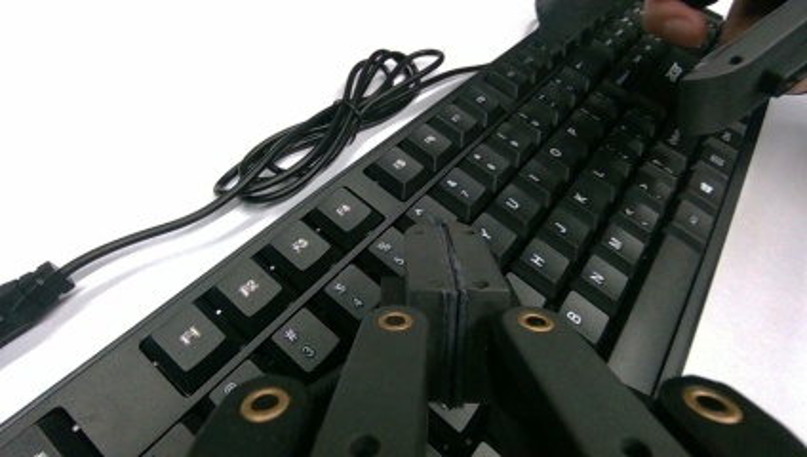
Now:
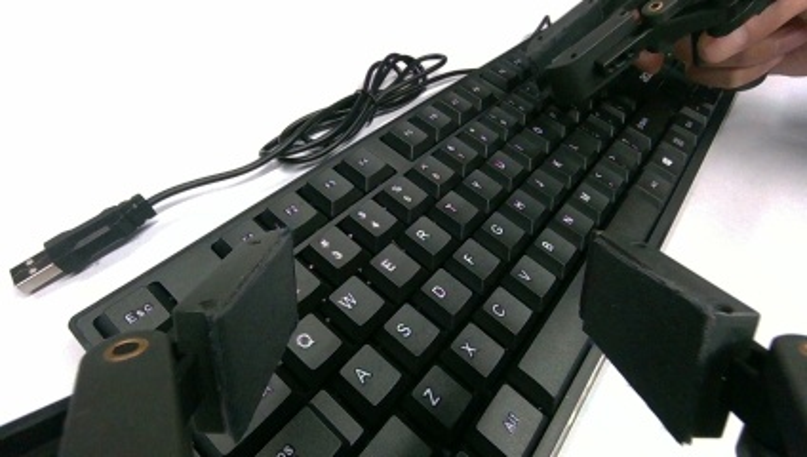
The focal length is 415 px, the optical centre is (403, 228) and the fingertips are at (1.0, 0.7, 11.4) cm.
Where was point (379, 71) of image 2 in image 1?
[364, 72]
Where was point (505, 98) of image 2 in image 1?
[515, 109]
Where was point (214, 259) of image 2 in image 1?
[144, 366]
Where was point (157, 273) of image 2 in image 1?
[61, 392]
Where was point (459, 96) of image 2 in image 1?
[460, 109]
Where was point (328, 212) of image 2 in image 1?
[297, 285]
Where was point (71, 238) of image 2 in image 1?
out of view
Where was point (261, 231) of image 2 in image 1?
[209, 323]
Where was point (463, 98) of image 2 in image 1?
[465, 112]
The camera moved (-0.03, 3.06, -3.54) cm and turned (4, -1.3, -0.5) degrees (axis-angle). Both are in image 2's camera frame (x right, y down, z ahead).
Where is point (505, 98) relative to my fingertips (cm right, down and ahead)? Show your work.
In image 1: (515, 109)
Lens distortion: small
With the camera's turn undone = (515, 109) rotated by (-4, 1.3, 0.5) degrees = (524, 140)
Shift in y = 140 - 98 = 42 px
Pixels from centre = 140 - 228 = -88 px
Depth = (focal length × move down - pixels from centre × move ahead) / shift = (415 × 3.06 - (-88) × (-3.54)) / 42 = (1269.9 - 311.52) / 42 = 958.38 / 42 = 22.8 cm
Right of the camera = (x - centre x) × depth / focal length = (505 - 403) × 22.8 / 415 = 5.6 cm
Down from the camera = (y - centre y) × depth / focal length = (98 - 228) × 22.8 / 415 = -7.1 cm
Offset = (right, down, depth) - fingertips = (5.6, -7.1, 22.8) - (1.0, 0.7, 11.4) = (4.6, -7.8, 11.4) cm
Between the fingers? no
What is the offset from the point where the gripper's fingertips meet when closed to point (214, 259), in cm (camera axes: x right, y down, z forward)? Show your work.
In image 1: (144, 366)
Lens distortion: small
With the camera's turn undone = (144, 366) rotated by (-4, 1.3, 0.5) degrees = (149, 395)
Shift in y = 395 - 259 = 136 px
Pixels from centre = 395 - 228 = 167 px
Depth = (focal length × move down - pixels from centre × move ahead) / shift = (415 × 3.06 - 167 × (-3.54)) / 136 = (1269.9 - (-591.18)) / 136 = 1861.08 / 136 = 13.7 cm
Right of the camera = (x - centre x) × depth / focal length = (214 - 403) × 13.7 / 415 = -6.2 cm
Down from the camera = (y - centre y) × depth / focal length = (259 - 228) × 13.7 / 415 = 1.0 cm
Offset = (right, down, depth) - fingertips = (-6.2, 1.0, 13.7) - (1.0, 0.7, 11.4) = (-7.2, 0.3, 2.3) cm
Between the fingers? no
